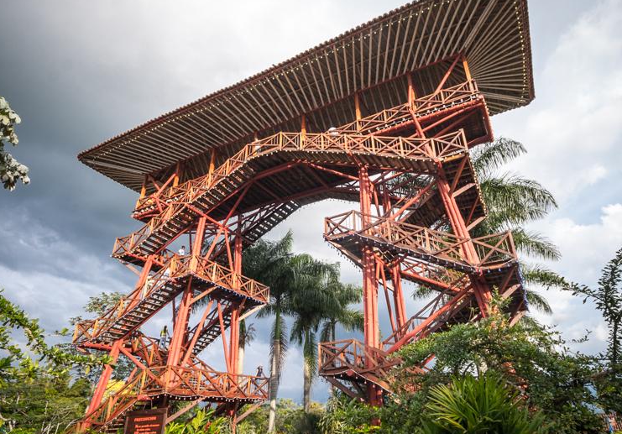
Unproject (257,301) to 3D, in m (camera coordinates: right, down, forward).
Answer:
(-2.45, 3.86, 19.11)

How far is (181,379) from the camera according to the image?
49.0ft

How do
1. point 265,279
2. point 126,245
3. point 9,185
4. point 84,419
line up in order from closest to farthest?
point 9,185 < point 84,419 < point 126,245 < point 265,279

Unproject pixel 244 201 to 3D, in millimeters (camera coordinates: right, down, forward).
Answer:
(-3306, -769, 20712)

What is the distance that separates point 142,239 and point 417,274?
12.1m

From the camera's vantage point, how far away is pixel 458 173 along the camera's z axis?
14.4 meters

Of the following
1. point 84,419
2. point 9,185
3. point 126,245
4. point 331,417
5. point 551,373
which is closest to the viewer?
point 9,185

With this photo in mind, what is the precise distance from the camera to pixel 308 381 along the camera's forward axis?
2400cm

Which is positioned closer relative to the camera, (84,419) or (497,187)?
(84,419)

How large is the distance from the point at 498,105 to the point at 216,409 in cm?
1741

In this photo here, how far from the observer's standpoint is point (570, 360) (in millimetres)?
6996

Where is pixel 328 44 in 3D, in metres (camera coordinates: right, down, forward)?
(0.66, -6.48, 15.40)

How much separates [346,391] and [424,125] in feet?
32.6

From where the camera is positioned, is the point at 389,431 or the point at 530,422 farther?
the point at 389,431

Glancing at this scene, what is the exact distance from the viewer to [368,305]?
1312 cm

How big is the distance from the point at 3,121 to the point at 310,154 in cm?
1158

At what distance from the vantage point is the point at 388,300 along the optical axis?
50.0 ft

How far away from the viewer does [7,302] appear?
20.0ft

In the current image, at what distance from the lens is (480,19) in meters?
14.0

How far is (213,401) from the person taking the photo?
16.1 meters

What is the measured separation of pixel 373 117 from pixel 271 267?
1210cm

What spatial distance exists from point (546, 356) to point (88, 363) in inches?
292

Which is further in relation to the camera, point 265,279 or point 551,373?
point 265,279
